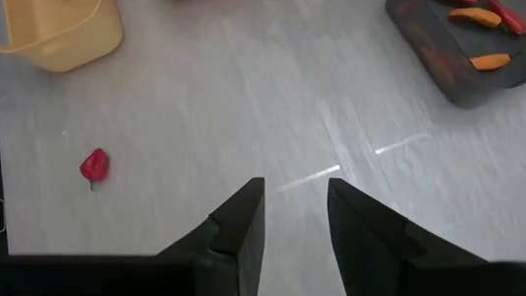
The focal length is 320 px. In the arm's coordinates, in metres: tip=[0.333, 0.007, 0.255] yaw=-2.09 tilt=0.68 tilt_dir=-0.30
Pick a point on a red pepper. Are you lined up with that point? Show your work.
Red pepper: at (514, 23)
Spot straight below the gripper: (318, 219)
Error right in the image ≈ 0.237 m
Error up in the image ≈ 0.217 m
Image right, in the arm's axes = (cos(yaw), sin(yaw)) = (cos(-2.09), sin(-2.09)) = (-0.496, -0.868)
Image up, in the arm's axes = (-sin(yaw), cos(yaw)) = (0.868, -0.496)
Move = error right × image right + error up × image up = 0.237 × (-0.496, -0.868) + 0.217 × (0.868, -0.496) = (0.071, -0.313) m
Goal = tip + move = (0.333, 0.007) + (0.071, -0.313) = (0.404, -0.306) m
Distance to move = √(0.071² + (-0.313)²) = 0.321 m
Lined up (within 0.02 m)? 0.321 ≥ 0.02, so no
